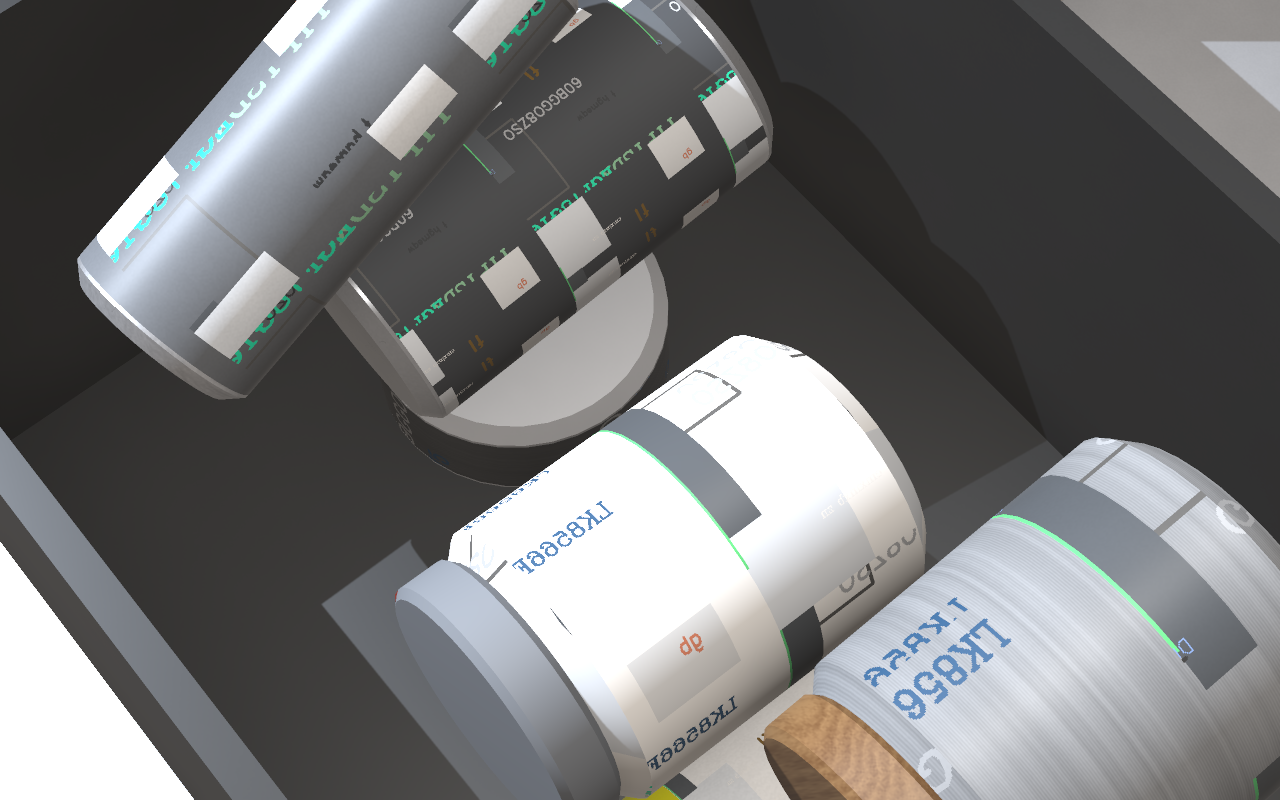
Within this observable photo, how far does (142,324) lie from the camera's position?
569 mm

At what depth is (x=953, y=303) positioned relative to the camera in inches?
27.33

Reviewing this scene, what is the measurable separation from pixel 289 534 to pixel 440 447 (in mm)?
51

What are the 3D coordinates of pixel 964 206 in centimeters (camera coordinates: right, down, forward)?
(8.7, -5.2, 65.1)

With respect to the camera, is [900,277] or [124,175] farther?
[900,277]

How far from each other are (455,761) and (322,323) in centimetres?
14.4

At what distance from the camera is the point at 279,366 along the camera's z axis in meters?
0.715

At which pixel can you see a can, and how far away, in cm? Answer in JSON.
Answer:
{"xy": [556, 197], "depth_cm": 62.1}

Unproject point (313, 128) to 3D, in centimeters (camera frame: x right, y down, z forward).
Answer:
(-7.7, -6.4, 56.7)

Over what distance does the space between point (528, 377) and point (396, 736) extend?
0.105m

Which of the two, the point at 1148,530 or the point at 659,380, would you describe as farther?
the point at 659,380

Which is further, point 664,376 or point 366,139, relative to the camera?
point 664,376

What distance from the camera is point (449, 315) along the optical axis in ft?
2.024

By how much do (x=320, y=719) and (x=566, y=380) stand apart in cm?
11.5

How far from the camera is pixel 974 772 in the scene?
1.637 feet

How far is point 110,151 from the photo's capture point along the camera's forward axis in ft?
2.089

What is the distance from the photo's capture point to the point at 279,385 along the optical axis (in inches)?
28.02

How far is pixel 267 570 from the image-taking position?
685 mm
